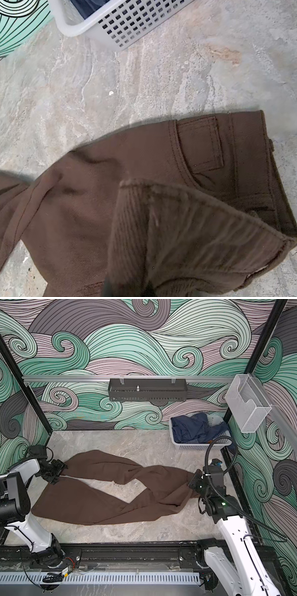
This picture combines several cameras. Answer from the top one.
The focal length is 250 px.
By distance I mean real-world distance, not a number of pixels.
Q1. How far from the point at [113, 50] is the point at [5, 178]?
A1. 28.2 centimeters

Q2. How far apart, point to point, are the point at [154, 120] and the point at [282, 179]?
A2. 16.5 centimeters

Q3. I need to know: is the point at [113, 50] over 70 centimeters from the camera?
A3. No

